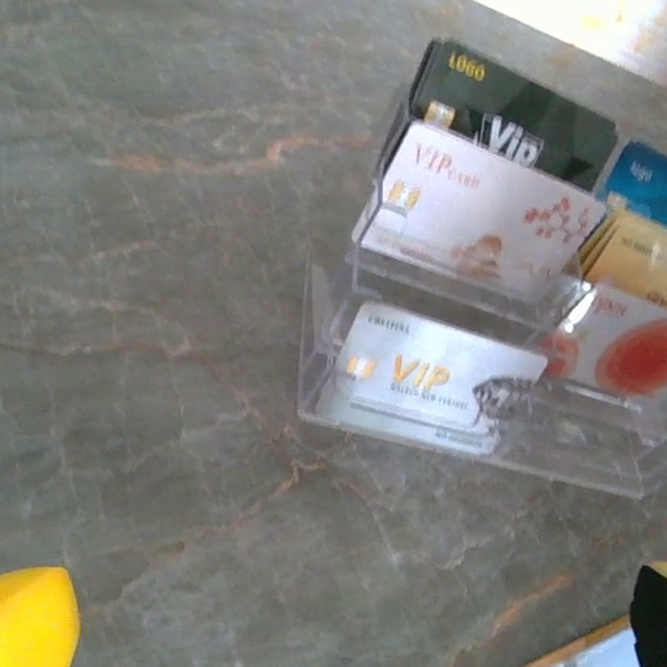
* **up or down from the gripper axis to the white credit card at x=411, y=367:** down
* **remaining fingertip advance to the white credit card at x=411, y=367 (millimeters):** 161
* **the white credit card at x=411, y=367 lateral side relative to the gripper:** right
